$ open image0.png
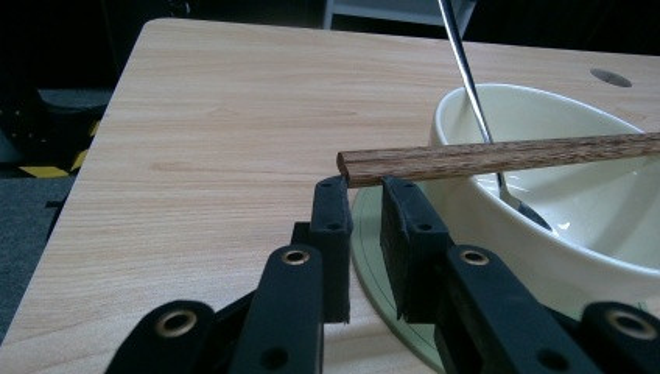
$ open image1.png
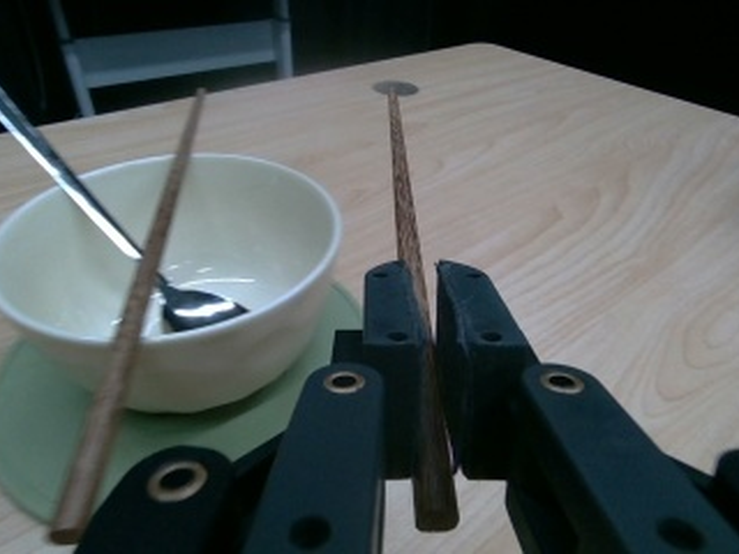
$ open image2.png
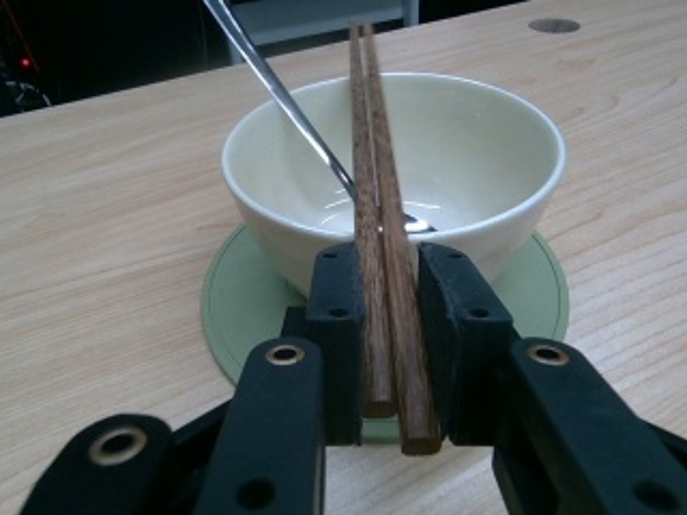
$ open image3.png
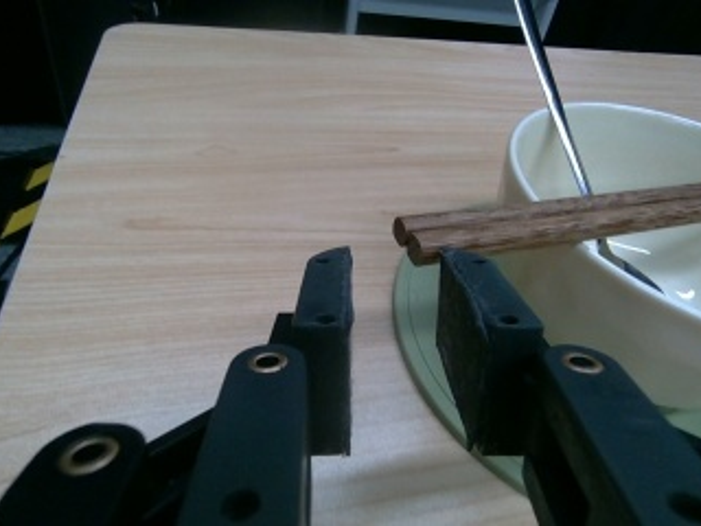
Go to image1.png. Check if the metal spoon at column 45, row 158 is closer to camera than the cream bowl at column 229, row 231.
yes
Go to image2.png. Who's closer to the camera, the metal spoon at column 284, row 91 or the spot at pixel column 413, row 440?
spot at pixel column 413, row 440
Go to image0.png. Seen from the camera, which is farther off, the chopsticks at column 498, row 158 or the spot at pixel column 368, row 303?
spot at pixel column 368, row 303
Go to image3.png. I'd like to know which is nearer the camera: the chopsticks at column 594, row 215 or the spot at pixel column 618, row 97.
chopsticks at column 594, row 215
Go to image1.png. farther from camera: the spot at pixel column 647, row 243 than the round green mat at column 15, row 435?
yes
